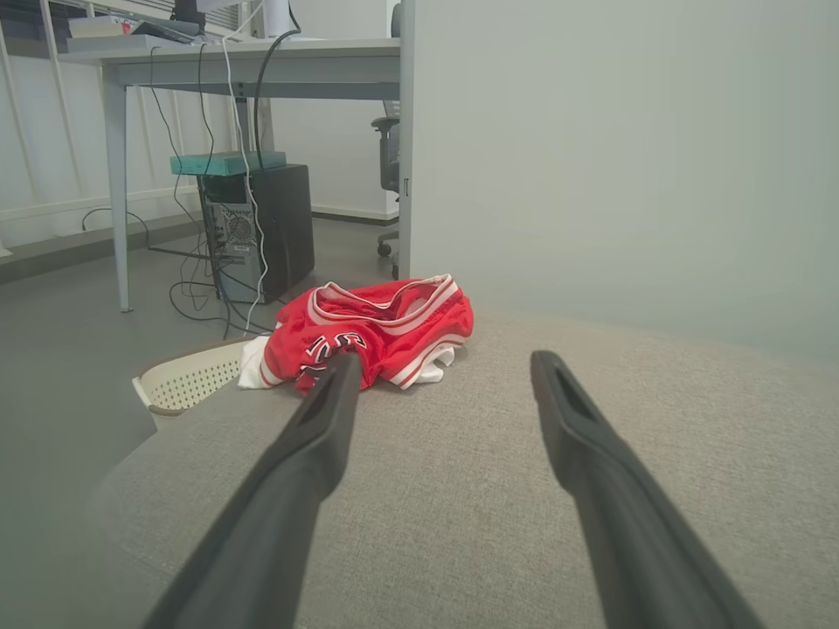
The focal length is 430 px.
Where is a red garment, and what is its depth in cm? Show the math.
Location: (396, 321)
Edges: (267, 342), (472, 328)
Apparent span = √((472 − 267)² + (342 − 328)²) = 205 px
True span ≈ 19.2 cm
Distance from the camera = focal length × true span ÷ apparent span = 430 × 19.2 ÷ 205 = 40.3 cm
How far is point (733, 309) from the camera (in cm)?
79.1
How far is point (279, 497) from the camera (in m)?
0.066
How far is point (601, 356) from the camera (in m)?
0.460
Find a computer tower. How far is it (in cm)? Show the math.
Location: (240, 243)
Edges: (252, 172), (270, 301)
Apparent span = √((270 − 252)² + (301 − 172)²) = 130 px
True span ≈ 44.2 cm
Distance from the camera = focal length × true span ÷ apparent span = 430 × 44.2 ÷ 130 = 146.2 cm
